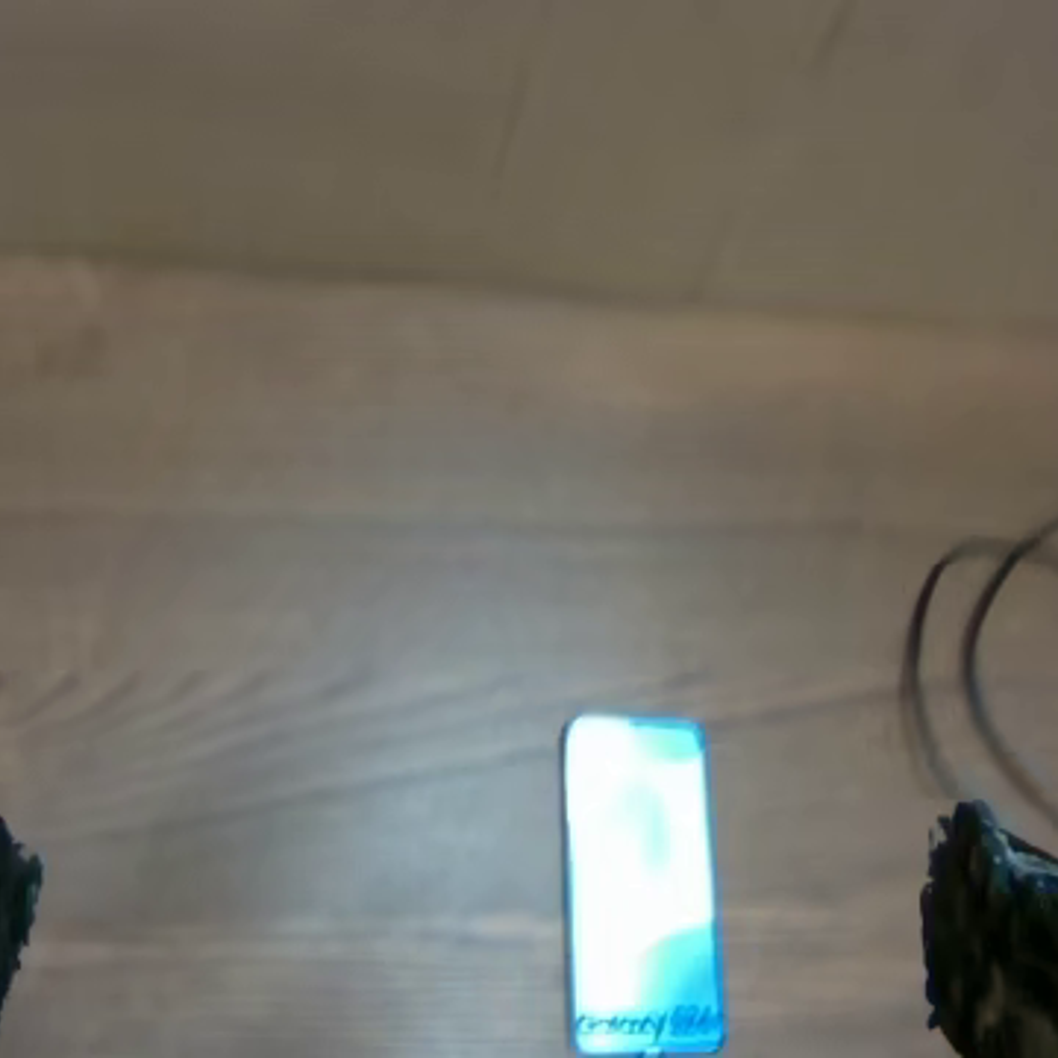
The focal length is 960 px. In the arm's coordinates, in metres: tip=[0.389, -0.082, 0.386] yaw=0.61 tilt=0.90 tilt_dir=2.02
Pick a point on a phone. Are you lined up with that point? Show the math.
Phone: at (642, 865)
Spot straight below the gripper: (315, 945)
Error right in the image ≈ 0.158 m
Error up in the image ≈ 0.040 m
Image right, in the arm's axes = (cos(yaw), sin(yaw)) = (cos(0.61), sin(0.61)) = (0.820, 0.573)
Image up, in the arm's axes = (-sin(yaw), cos(yaw)) = (-0.573, 0.820)
Move = error right × image right + error up × image up = 0.158 × (0.820, 0.573) + 0.040 × (-0.573, 0.820) = (0.107, 0.123) m
Goal = tip + move = (0.389, -0.082) + (0.107, 0.123) = (0.496, 0.041) m
Length of the move = √(0.107² + 0.123²) = 0.163 m
Lined up (within 0.02 m)? 0.163 ≥ 0.02, so no
